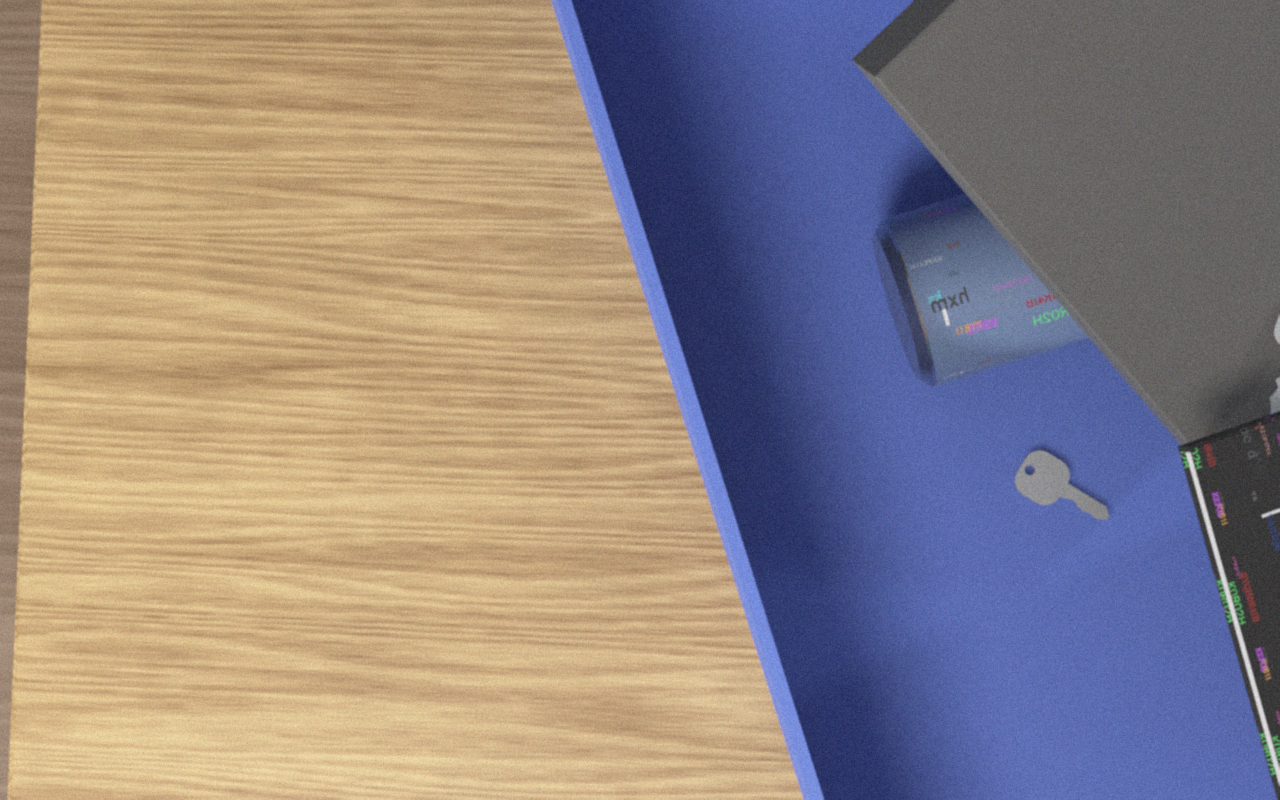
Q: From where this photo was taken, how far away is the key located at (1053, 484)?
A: 4.0 feet
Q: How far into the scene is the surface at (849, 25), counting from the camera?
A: 4.0 feet
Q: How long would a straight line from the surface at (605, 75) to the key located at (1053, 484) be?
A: 0.8 feet
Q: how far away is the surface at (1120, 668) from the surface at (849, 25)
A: 0.9 feet
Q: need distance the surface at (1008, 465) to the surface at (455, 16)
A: 0.9 feet
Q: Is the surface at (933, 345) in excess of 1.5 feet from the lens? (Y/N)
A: Y
